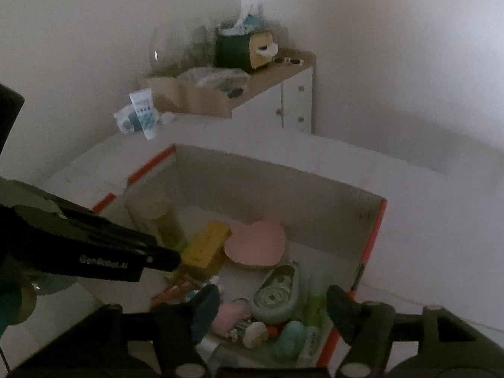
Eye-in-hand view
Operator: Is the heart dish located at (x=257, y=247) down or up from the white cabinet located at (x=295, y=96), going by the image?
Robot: Down
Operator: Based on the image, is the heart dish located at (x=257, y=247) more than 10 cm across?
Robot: No
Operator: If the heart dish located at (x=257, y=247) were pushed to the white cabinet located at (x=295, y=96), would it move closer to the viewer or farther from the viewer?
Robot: Farther
